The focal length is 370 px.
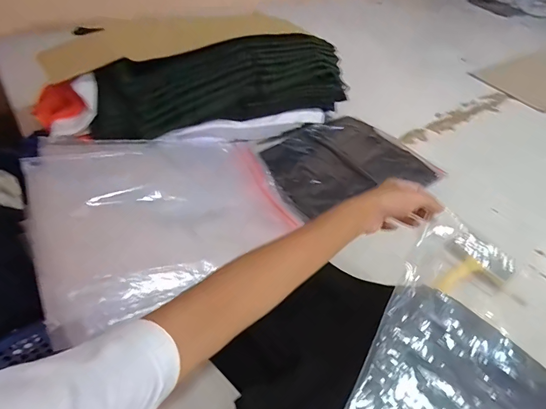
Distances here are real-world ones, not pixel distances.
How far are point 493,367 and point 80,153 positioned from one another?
26.17 inches

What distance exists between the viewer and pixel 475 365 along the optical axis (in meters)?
0.42

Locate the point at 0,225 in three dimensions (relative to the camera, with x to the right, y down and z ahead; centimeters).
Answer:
(-43.3, 3.4, 58.3)

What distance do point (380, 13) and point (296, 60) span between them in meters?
1.66

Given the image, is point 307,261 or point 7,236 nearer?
point 307,261

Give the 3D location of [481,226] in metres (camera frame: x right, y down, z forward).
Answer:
(0.427, 0.045, 0.753)

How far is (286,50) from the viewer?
2.719 ft

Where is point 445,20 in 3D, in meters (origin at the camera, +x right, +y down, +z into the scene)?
(1.020, -1.091, 2.175)

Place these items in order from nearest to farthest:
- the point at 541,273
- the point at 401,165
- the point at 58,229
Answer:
the point at 58,229 < the point at 541,273 < the point at 401,165

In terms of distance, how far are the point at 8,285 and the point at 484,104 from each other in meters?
1.30

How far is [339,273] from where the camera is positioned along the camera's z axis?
57.0 cm

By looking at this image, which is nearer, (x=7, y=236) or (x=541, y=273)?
(x=7, y=236)

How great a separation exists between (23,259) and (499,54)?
2427 mm

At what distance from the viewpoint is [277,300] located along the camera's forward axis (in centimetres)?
34.4

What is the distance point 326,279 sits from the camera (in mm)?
564

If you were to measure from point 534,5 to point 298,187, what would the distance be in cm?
207.9

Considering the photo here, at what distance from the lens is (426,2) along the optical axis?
215.4 cm

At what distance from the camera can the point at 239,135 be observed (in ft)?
2.64

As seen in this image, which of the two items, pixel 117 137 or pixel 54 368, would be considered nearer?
pixel 54 368

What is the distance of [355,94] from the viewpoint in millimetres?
1121

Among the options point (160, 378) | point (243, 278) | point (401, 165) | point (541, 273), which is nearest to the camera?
point (160, 378)

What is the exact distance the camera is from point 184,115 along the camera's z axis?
2.382ft

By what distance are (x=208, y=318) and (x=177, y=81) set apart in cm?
54.7
